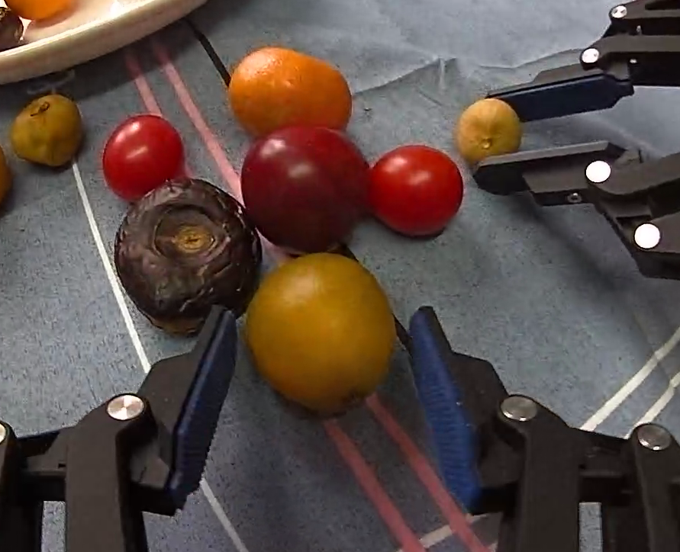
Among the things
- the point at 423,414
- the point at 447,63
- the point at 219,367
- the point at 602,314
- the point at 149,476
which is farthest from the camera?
the point at 447,63

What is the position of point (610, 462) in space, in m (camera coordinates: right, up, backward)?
(0.048, -0.036, -0.070)

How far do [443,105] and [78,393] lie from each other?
174mm

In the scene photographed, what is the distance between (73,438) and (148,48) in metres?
0.176

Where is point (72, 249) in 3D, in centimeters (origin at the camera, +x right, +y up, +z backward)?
(-9.0, 0.6, -14.0)

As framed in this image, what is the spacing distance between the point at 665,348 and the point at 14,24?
0.303m

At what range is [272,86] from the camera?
0.138m

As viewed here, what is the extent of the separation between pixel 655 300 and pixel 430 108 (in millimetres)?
123

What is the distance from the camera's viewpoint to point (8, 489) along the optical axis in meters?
0.057

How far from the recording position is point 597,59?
139 mm

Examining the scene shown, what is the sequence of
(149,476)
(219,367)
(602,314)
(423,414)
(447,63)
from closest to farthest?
(149,476), (219,367), (423,414), (602,314), (447,63)

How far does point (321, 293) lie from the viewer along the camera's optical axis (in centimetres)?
11.0

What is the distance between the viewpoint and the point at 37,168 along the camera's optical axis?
150 millimetres

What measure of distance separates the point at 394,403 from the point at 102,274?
98 mm

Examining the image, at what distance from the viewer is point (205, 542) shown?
0.351 feet

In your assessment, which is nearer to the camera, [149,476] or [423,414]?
[149,476]

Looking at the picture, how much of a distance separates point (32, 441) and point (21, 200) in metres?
0.110

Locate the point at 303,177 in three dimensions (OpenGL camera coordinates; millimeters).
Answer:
(-10, 27, -125)

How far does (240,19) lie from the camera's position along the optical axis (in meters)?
0.195

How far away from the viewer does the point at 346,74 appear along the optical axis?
0.185 metres

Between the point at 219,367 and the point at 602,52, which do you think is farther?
the point at 602,52

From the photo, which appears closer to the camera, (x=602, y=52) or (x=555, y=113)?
(x=602, y=52)

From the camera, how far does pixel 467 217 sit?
0.536 feet
